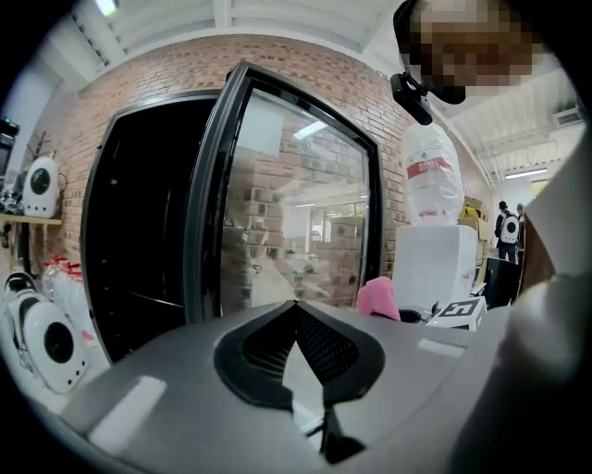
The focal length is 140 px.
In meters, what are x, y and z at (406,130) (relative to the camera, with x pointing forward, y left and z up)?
(0.449, -0.510, 0.475)

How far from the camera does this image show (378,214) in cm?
29.4

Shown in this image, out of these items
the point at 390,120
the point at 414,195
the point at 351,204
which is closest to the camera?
the point at 351,204

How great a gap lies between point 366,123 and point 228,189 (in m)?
0.964

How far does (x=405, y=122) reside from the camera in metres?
0.761

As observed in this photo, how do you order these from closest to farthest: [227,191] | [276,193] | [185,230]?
[185,230] → [227,191] → [276,193]

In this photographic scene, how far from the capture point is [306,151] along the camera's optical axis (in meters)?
0.228

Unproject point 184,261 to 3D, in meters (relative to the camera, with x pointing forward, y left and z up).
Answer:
(0.116, 0.109, -0.027)

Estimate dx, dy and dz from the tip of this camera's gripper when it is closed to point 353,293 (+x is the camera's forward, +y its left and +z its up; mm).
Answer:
(186, -128, -82)

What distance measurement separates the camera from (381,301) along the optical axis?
0.714 feet

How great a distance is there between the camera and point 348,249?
0.284 m

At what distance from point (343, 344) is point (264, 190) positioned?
19.3 cm

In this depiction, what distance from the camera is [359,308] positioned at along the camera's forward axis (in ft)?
0.827

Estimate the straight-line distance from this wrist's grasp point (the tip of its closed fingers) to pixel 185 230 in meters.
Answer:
0.128

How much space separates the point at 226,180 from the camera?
0.152 m

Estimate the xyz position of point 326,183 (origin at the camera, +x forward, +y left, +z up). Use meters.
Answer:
(0.252, -0.058, 0.096)

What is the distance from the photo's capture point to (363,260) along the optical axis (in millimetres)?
300

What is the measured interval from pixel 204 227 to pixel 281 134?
0.188 metres

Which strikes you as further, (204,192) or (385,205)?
(385,205)

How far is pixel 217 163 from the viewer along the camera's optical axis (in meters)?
0.134

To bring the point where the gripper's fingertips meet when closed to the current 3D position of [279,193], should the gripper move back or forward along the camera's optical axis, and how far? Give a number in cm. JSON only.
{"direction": "forward", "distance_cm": 9.7}

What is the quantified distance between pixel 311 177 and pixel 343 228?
12.0cm

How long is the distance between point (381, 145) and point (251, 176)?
90.8 cm

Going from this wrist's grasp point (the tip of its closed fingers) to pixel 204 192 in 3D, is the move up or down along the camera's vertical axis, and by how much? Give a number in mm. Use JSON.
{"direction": "up", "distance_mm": 96}

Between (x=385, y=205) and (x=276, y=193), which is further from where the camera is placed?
(x=385, y=205)

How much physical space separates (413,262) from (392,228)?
32.2cm
